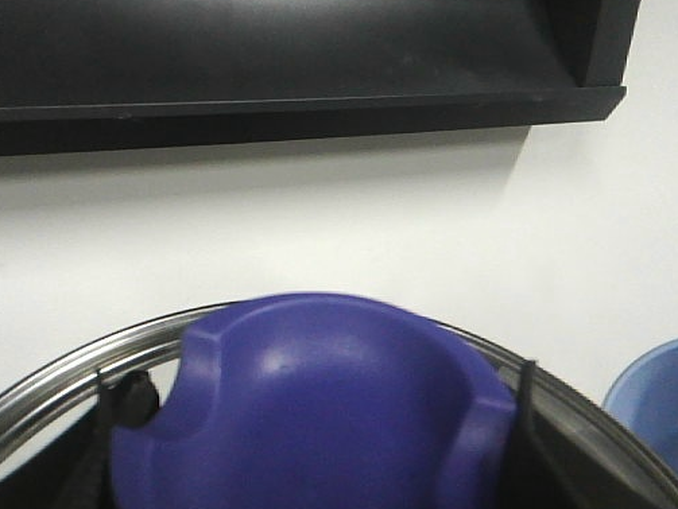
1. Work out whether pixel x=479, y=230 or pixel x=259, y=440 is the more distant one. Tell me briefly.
Pixel x=479, y=230 lies farther out.
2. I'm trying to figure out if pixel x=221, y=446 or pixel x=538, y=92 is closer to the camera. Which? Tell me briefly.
Pixel x=221, y=446, I think.
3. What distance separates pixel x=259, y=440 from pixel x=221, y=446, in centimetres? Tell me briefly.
It comes to 0.6 centimeters.
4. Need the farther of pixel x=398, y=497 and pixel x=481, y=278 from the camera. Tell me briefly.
pixel x=481, y=278
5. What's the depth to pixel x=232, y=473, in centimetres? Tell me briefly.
Estimated at 9.7 centimeters.
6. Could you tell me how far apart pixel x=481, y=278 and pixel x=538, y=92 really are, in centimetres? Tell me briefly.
Estimated: 17.0 centimeters.
